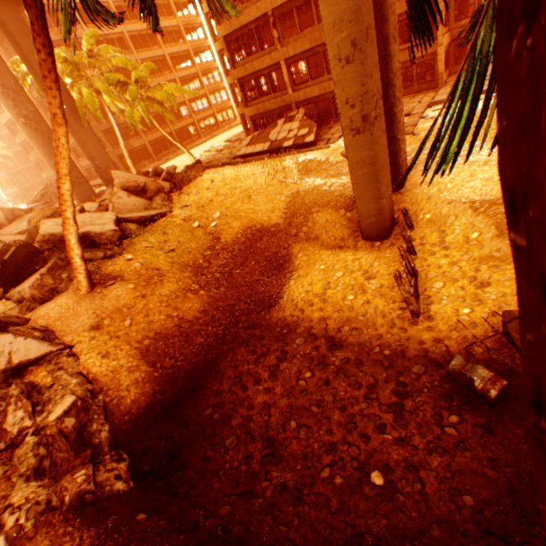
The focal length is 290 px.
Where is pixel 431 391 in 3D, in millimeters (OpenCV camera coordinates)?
(3506, 2598, 6321)

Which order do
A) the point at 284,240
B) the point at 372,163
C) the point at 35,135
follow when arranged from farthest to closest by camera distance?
the point at 35,135 → the point at 284,240 → the point at 372,163

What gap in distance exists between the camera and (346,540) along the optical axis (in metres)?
4.62

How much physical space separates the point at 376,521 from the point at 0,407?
818cm

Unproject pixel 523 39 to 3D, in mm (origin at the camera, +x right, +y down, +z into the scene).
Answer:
(360, -334, 399)

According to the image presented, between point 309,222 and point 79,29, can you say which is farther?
point 79,29

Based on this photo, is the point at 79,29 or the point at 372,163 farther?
the point at 79,29

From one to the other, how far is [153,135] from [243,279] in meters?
37.8

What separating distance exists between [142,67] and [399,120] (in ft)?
64.1

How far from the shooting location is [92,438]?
6.36 meters

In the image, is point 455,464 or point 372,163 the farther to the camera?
point 372,163

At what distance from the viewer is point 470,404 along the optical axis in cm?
582

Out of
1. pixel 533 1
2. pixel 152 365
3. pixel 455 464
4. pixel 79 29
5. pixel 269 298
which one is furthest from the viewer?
pixel 79 29

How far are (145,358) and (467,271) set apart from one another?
10.2 metres

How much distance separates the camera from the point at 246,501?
5539mm

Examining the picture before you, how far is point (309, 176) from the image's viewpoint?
55.4 feet

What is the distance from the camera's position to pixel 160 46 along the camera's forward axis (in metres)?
40.0

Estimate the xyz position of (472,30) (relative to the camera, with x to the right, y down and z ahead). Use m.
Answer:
(2.43, -2.96, 3.40)

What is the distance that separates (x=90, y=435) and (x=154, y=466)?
1531mm

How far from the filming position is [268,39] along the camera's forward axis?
34.9 metres

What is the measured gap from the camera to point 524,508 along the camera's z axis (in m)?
4.24

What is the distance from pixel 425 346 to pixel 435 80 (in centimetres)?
2387

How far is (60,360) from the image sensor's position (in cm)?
796
